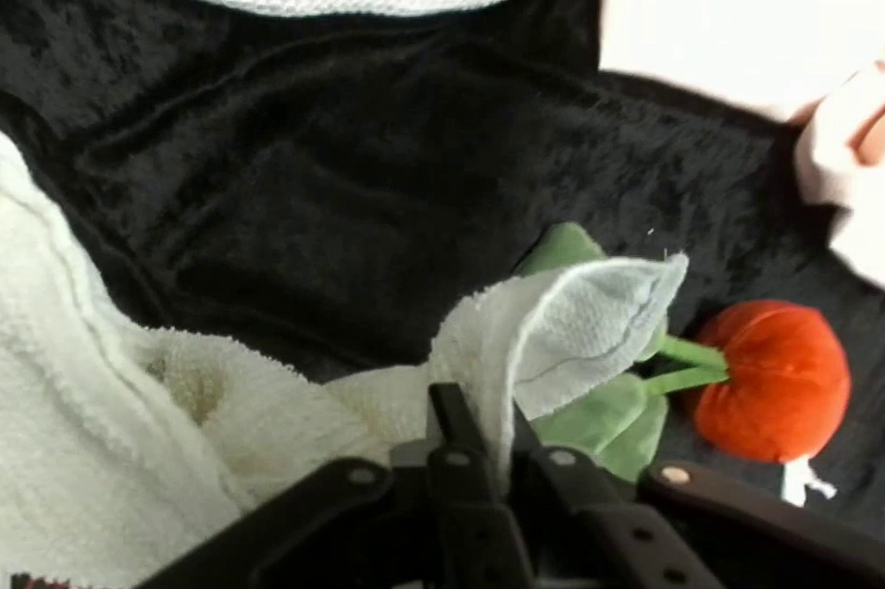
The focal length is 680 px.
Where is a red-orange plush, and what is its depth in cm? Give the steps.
Position in the image: (766, 414)
Opposite edges: (761, 461), (780, 301)
Size in pixels = sqrt((780 - 761)^2 + (461 - 301)^2) = 161 px
Physical size: about 8.4 cm
Distance from the camera = focal length * physical size / size in pixels = 680 * 8.4 / 161 = 35.5 cm
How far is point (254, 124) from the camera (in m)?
0.272
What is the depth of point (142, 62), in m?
0.252
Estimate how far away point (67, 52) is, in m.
0.244
